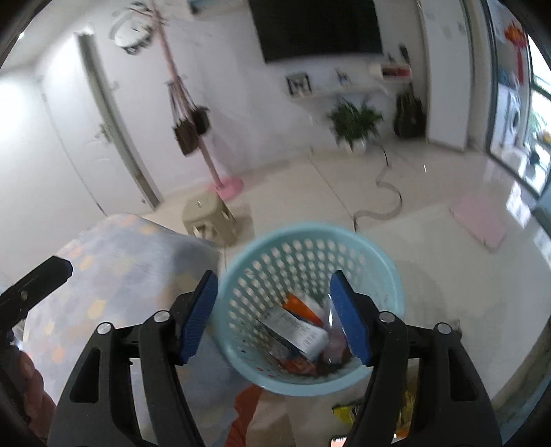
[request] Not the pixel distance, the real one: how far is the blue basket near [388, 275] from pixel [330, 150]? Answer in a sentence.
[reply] The Euclidean distance from the blue basket near [388, 275] to pixel [330, 150] measures 181.3 centimetres.
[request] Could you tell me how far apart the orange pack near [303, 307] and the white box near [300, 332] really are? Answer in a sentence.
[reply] The estimated distance from the white box near [300, 332] to the orange pack near [303, 307] is 7.0 centimetres.
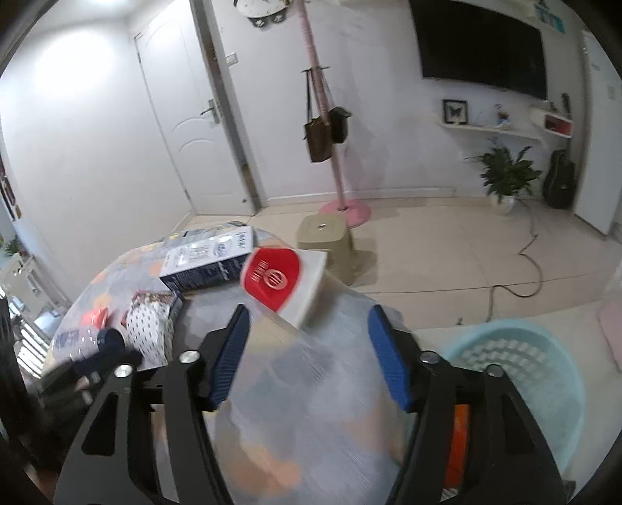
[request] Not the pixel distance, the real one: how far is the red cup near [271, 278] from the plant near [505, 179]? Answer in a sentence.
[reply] The Euclidean distance from the red cup near [271, 278] to the plant near [505, 179] measures 159.7 centimetres.
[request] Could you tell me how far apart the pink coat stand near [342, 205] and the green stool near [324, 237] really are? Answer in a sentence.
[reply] The estimated distance from the green stool near [324, 237] to the pink coat stand near [342, 205] is 62.0 centimetres.
